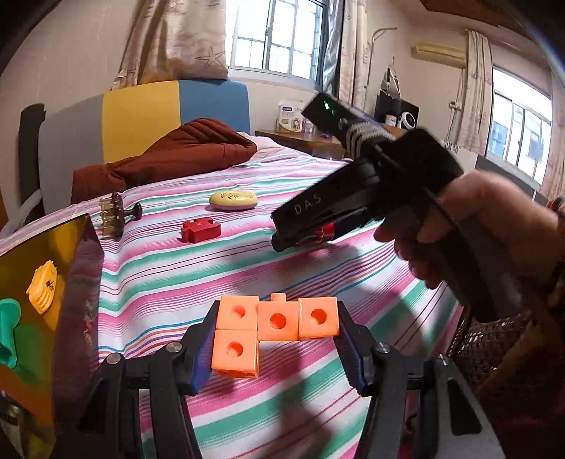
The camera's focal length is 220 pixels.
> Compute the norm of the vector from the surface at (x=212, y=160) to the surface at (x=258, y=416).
0.500 m.
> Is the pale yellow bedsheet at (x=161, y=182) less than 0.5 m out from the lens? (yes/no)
Not visible.
